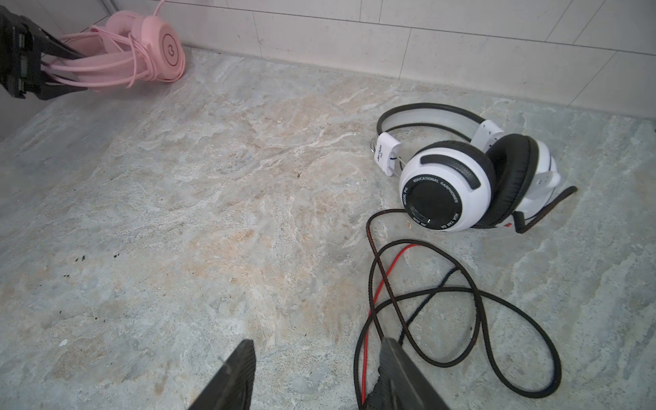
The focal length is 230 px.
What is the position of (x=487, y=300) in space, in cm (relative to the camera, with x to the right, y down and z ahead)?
(19.8, 8.6, 26.5)

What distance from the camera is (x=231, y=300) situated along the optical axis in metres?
0.282

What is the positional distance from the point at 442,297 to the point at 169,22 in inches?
32.36

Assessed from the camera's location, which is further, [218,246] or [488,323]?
[218,246]

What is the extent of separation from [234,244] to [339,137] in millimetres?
240

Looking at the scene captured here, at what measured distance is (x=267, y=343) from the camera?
25.8cm

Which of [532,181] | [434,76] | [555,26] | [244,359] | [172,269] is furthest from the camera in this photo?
[434,76]

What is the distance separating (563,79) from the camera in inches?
15.95

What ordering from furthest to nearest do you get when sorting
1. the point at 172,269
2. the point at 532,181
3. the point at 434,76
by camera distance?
1. the point at 434,76
2. the point at 172,269
3. the point at 532,181

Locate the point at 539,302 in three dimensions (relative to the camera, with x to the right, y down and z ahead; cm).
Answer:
(25.3, 8.6, 26.1)

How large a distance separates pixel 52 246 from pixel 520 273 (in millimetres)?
631

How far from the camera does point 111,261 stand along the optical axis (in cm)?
31.6

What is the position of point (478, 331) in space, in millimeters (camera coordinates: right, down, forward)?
(169, 108, 239)

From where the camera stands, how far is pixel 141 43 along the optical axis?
425mm

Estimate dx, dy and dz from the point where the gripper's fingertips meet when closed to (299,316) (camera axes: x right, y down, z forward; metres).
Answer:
(-0.018, 0.054, 0.174)

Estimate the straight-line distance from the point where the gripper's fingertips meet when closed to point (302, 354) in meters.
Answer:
0.178

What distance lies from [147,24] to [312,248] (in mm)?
503

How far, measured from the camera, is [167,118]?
45.2 cm

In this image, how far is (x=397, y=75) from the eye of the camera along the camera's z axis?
1.622 feet

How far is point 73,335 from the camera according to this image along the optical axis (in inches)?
10.81

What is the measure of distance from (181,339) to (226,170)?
23.4 centimetres

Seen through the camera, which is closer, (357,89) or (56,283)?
(56,283)

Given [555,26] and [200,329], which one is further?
[555,26]

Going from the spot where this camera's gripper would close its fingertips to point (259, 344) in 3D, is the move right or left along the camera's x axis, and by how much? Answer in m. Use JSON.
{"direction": "left", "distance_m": 0.062}

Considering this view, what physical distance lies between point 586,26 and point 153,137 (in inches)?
28.60

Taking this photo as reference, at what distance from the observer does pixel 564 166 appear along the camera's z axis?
345 millimetres

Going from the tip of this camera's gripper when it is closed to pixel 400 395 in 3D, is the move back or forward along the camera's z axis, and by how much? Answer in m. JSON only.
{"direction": "back", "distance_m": 0.024}
